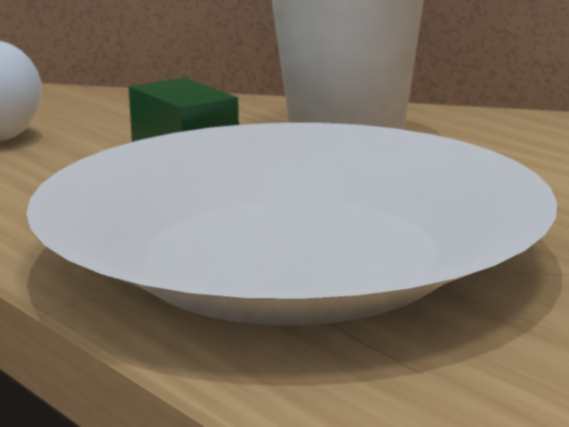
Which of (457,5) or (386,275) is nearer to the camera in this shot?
(386,275)

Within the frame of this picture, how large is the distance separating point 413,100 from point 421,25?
0.117 feet

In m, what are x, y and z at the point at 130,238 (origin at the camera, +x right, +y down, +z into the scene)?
(-0.049, 0.008, 0.392)

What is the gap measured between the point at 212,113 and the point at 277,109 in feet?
0.341

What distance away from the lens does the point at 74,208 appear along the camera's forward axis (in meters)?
0.389

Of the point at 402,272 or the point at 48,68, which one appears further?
the point at 48,68

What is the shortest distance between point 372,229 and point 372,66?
3.69 inches

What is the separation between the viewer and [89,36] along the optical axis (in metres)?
0.603

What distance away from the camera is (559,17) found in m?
0.542

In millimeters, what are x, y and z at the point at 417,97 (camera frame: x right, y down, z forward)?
(62, -54, 571)

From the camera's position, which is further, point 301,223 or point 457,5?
point 457,5

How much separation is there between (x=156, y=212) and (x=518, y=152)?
163 millimetres

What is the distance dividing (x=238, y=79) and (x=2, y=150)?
131 millimetres

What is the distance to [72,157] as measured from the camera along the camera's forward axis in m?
0.499

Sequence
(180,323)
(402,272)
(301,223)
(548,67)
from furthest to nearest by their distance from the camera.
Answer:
(548,67) → (301,223) → (402,272) → (180,323)

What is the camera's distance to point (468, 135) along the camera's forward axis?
0.521 meters

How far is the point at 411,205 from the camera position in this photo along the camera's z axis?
16.46 inches

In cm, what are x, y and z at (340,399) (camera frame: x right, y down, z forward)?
(1.4, 4.6, 30.5)

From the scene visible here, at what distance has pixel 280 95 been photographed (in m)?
0.588

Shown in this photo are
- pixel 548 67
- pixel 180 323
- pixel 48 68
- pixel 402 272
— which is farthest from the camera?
pixel 48 68

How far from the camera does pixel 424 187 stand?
1.388 feet

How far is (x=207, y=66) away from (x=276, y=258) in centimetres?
22.9

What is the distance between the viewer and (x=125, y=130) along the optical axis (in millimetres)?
536
